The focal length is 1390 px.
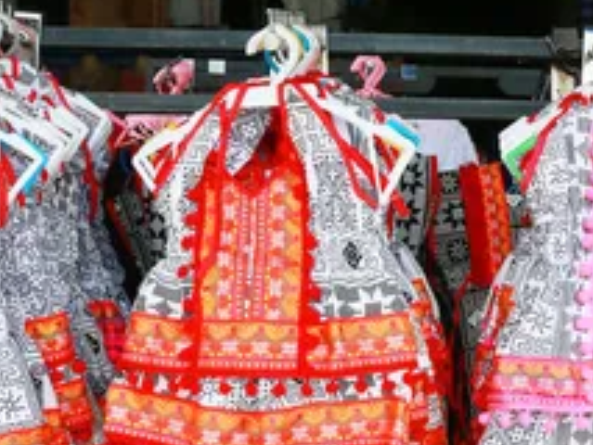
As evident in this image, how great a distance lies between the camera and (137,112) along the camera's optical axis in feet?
10.6

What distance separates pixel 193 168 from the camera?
2.26 m

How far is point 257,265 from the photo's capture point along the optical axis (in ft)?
7.13

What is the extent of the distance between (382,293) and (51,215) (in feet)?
1.99

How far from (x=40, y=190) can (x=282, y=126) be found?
417mm

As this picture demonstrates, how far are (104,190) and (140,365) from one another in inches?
25.8

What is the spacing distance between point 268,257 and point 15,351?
40 centimetres

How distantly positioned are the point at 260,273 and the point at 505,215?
26.2 inches

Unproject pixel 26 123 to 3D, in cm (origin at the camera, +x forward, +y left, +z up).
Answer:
(231, 43, 15)

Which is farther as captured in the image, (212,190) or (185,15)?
(185,15)

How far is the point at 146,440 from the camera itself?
2.09m

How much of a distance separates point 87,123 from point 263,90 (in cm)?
39

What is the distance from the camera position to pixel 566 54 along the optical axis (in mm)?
2637

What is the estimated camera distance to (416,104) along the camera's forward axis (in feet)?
9.87

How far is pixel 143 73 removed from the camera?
5.23m

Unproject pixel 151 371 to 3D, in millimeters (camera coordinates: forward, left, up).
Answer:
(2130, 217, -226)

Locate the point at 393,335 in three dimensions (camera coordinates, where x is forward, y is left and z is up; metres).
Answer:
(2.11, -0.15, -0.17)

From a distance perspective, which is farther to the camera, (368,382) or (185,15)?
(185,15)

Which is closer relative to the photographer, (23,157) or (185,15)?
(23,157)

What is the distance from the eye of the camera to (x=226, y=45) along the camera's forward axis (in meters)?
2.83

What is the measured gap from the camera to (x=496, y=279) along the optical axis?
238cm
